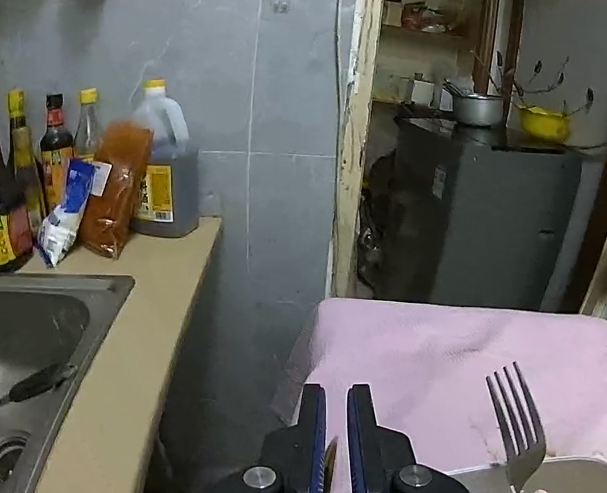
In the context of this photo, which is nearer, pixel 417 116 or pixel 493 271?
pixel 493 271

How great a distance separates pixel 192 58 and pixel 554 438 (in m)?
0.723

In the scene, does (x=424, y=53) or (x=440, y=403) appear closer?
(x=440, y=403)

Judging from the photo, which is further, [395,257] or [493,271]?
[395,257]

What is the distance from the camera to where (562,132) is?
1160 mm

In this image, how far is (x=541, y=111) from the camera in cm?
117.5

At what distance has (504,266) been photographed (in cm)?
123.4

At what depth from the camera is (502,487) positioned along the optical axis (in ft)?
0.532

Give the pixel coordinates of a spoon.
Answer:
(330, 467)

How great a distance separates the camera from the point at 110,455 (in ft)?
0.905

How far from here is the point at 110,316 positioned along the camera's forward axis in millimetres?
444

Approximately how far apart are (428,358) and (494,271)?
37.73 inches

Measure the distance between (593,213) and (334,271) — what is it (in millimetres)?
723

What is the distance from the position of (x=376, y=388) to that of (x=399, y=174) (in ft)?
4.096

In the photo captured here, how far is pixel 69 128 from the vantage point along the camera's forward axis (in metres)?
0.642

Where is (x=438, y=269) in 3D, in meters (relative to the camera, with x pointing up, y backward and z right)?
(-0.066, -1.215, 0.413)

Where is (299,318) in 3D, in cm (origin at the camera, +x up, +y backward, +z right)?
(-14.6, -83.8, -0.9)

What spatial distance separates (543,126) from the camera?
3.828 feet
